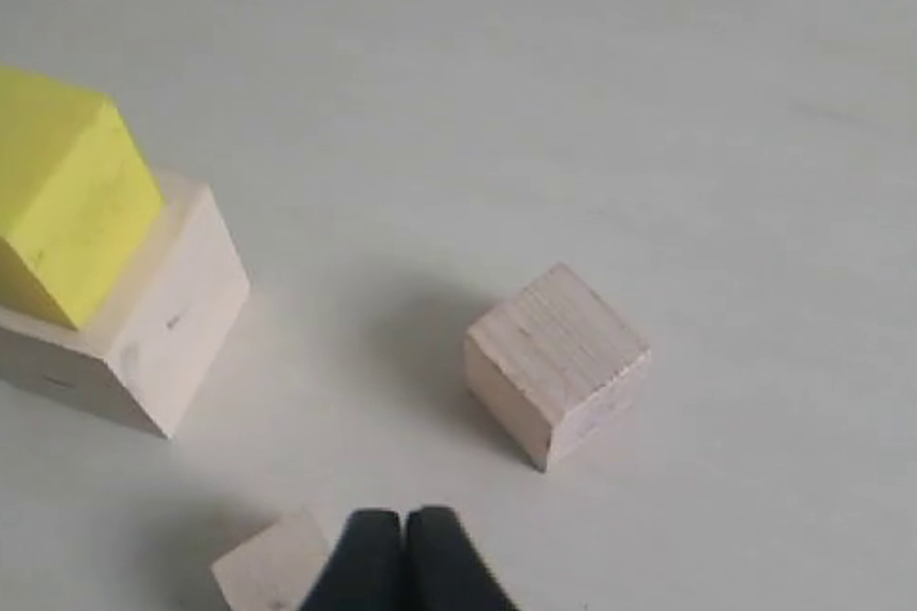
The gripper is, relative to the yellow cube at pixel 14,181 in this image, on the right.
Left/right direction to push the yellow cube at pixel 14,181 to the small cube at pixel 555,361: right.
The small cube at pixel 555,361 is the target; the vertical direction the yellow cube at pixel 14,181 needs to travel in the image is down.
